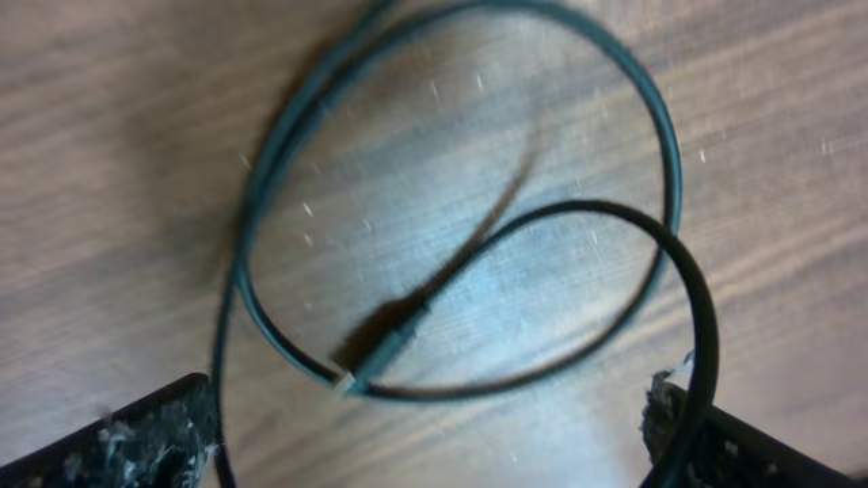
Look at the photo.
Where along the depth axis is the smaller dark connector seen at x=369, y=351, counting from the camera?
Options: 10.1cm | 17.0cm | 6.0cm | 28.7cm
17.0cm

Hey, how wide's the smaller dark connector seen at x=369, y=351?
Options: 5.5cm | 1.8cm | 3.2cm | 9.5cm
1.8cm

